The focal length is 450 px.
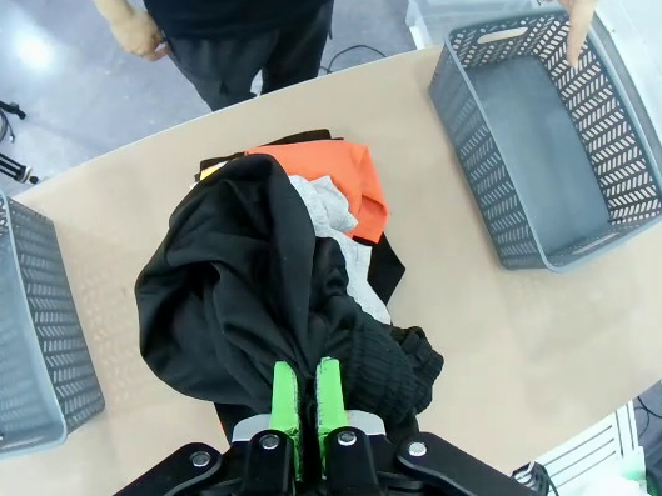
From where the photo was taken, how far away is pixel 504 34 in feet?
1.85

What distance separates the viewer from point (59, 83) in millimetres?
1472

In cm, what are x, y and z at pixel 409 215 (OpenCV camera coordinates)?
(10.0, -4.1, 56.6)

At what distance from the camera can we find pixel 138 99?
1.48 m

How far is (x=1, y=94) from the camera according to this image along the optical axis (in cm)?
145.6

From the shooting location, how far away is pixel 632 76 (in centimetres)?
152.4

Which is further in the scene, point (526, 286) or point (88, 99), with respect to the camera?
point (88, 99)

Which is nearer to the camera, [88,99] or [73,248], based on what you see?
[73,248]

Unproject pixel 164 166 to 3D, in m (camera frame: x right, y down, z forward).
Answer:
(-0.217, -0.107, 0.558)

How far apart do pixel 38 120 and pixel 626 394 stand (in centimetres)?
195.0

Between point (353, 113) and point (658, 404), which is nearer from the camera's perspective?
point (353, 113)

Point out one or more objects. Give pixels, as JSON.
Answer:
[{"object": "black garment", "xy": [245, 285]}]

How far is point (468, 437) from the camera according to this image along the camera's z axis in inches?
21.14

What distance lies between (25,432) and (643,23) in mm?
2203

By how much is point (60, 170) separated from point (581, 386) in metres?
1.67

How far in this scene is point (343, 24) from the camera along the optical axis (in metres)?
1.56

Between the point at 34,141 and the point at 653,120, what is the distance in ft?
8.17

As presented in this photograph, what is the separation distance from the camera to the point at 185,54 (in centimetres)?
72.0
